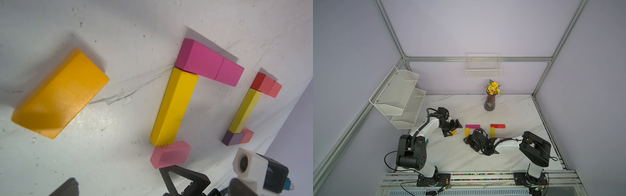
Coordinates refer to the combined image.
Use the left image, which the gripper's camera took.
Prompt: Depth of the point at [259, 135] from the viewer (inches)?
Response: About 18.2 inches.

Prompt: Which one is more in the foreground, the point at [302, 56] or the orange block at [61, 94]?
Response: The orange block at [61, 94].

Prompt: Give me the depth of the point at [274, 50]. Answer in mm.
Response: About 283 millimeters.

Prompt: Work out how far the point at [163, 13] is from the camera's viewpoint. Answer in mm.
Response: About 133 millimeters.

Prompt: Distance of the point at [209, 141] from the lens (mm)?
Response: About 286 millimeters.

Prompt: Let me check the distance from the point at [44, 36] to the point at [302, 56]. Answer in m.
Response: About 0.534 meters.

